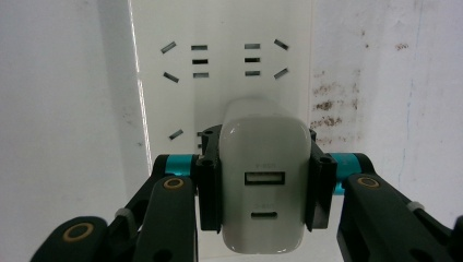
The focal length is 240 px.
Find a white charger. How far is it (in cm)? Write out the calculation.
Location: (264, 143)
Edge pixels: (223, 175), (307, 175)
Size in pixels = 307 - 223 = 84 px
True size ~ 2.9 cm
Distance from the camera = focal length * true size / size in pixels = 240 * 2.9 / 84 = 8.3 cm
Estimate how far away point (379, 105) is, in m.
0.157
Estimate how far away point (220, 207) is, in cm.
8.4
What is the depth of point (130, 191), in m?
0.155
